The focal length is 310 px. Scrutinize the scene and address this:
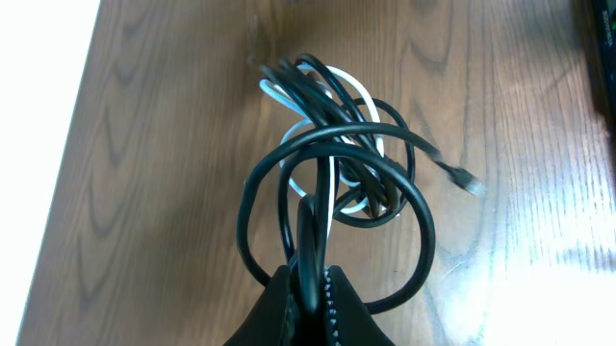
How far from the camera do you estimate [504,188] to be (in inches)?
13.47

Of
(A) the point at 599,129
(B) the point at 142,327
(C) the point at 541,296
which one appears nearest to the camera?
(C) the point at 541,296

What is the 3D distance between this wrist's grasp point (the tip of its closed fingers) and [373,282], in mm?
279

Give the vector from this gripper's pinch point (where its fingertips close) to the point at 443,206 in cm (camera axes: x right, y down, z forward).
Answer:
(15.1, 0.4, 25.7)

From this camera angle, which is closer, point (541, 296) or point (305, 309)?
point (305, 309)

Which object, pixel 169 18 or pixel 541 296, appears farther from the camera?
pixel 169 18

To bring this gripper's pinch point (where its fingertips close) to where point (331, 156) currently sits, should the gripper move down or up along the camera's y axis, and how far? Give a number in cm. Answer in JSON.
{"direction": "up", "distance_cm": 4.0}

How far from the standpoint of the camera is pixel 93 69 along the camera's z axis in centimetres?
52.3

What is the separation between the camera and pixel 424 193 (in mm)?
360

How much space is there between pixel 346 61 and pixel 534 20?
23.2 centimetres

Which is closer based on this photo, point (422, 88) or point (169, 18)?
point (422, 88)

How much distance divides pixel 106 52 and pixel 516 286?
67.7 centimetres

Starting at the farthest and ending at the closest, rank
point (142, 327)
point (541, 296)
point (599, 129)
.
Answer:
point (142, 327)
point (599, 129)
point (541, 296)

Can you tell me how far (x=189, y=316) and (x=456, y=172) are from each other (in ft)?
1.201

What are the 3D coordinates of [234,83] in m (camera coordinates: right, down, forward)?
(-0.110, -0.131, 0.453)

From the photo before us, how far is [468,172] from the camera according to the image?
1.154 feet

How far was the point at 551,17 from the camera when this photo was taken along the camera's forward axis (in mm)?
375

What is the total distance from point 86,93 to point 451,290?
2.005ft

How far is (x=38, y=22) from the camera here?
46.3cm

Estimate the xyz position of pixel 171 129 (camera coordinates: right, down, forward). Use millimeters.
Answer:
(-204, -65, 458)

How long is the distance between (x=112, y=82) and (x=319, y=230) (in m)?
0.548

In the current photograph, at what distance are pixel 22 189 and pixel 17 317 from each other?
0.179 metres

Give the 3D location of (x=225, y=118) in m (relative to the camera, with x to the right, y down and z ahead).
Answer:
(-0.119, -0.077, 0.442)

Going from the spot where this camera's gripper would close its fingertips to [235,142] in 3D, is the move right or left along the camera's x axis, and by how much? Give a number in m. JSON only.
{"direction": "left", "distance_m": 0.102}

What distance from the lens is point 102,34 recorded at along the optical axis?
0.538 meters

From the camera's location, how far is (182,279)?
40.0 centimetres

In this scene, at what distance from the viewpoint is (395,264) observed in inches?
13.72
